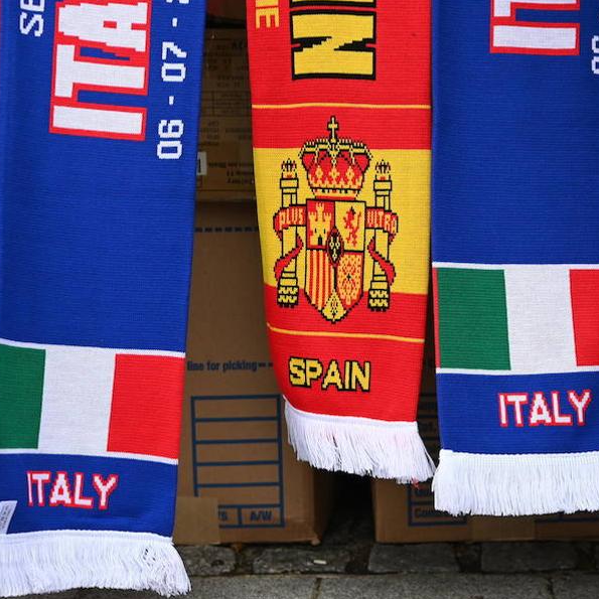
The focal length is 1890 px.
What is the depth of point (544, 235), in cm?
214.1
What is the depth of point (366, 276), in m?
2.156
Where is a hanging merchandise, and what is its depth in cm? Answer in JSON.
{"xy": [93, 230], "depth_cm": 209.6}
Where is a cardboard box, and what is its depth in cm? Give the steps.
Pixel: (237, 403)
Opposite edges: (214, 203), (254, 541)
Size in pixels = sqrt((254 - 214)^2 + (541 - 203)^2) = 340 px
Physical size ≈ 42.0 cm
Distance = focal length * physical size / size in pixels = 1890 * 42.0 / 340 = 233.5 cm
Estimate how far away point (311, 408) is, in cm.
216.0
